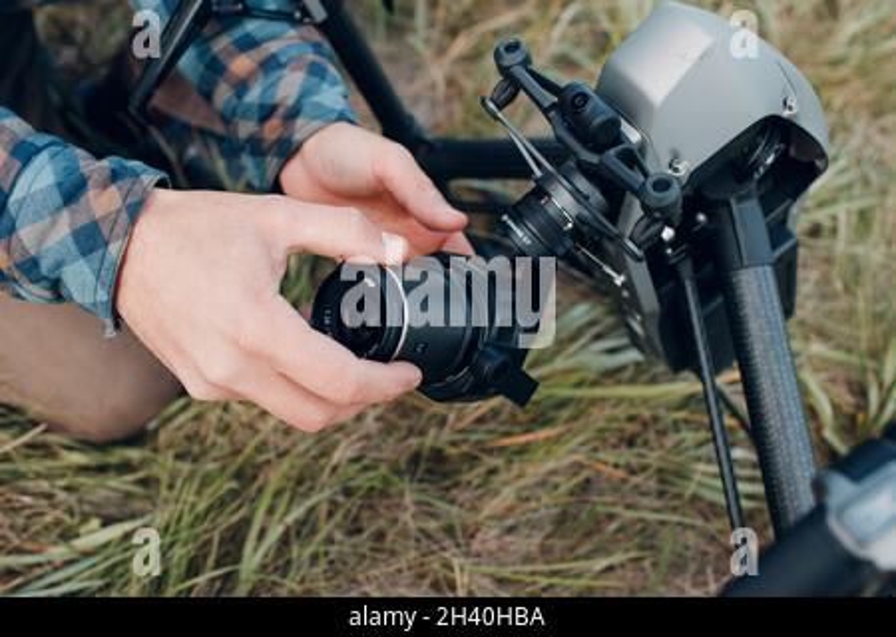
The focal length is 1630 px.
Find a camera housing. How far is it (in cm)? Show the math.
Location: (431, 325)
Edge pixels: (323, 283), (536, 383)
Span in the image = sqrt((536 - 323)^2 + (383 - 283)^2) = 235 px
Real span ≈ 12.7 cm
Distance = focal length * real span / span in the image = 1630 * 12.7 / 235 = 88.1 cm
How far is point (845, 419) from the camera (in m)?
1.31
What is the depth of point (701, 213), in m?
0.94
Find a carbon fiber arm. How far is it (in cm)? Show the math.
Location: (771, 393)
Edge pixels: (749, 267), (795, 522)
Span in the image = sqrt((795 - 749)^2 + (522 - 267)^2) = 259 px
Real span ≈ 14.6 cm
Distance = focal length * real span / span in the image = 1630 * 14.6 / 259 = 91.9 cm
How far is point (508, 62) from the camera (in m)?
0.87
